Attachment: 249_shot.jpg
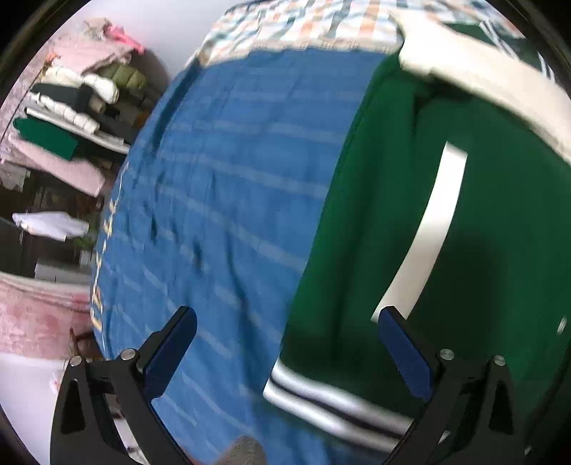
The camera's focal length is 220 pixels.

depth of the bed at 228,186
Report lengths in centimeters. 24.7 cm
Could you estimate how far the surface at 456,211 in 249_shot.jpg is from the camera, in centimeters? 13.5 cm
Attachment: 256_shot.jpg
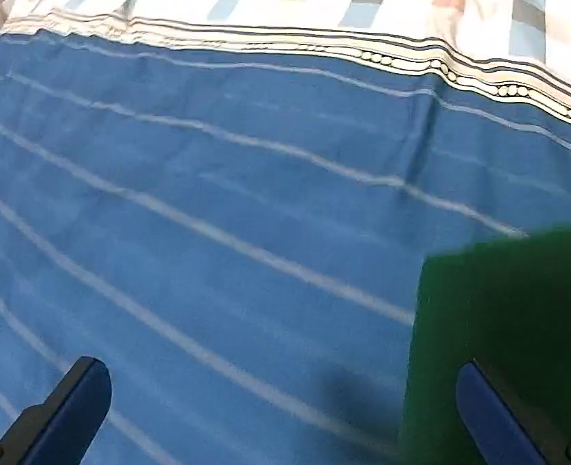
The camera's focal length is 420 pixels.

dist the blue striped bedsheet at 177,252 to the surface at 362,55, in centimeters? 18.1 cm
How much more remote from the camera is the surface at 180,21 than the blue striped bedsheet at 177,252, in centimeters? 11.1 cm
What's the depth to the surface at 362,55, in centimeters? 27.0 cm
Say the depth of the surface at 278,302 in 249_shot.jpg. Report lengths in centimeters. 18.1 cm
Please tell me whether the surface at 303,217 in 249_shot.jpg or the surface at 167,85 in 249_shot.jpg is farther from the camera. The surface at 167,85 in 249_shot.jpg
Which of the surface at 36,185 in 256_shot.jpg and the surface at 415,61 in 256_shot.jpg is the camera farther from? The surface at 36,185 in 256_shot.jpg
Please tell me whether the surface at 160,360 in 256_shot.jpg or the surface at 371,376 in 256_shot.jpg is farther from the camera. The surface at 160,360 in 256_shot.jpg
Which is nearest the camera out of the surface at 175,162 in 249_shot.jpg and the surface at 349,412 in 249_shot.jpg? The surface at 349,412 in 249_shot.jpg
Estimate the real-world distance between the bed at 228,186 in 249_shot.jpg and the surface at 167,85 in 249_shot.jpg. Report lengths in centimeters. 165.5 cm
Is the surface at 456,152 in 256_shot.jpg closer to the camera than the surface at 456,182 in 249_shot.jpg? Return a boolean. False
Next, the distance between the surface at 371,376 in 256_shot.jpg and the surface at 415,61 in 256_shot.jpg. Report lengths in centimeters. 19.9 cm
